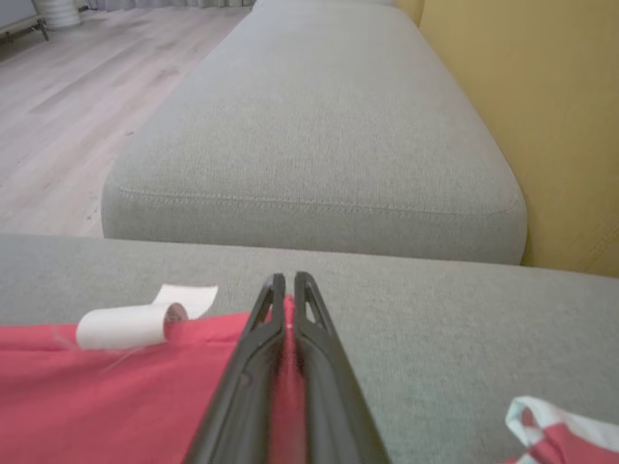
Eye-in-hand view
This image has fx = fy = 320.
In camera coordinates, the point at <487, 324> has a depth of 22 cm.
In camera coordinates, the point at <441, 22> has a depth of 92 cm.
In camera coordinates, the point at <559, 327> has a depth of 23 cm.
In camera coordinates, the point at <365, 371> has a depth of 18 cm.
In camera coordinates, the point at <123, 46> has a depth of 204 cm.
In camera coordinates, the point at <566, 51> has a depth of 41 cm.
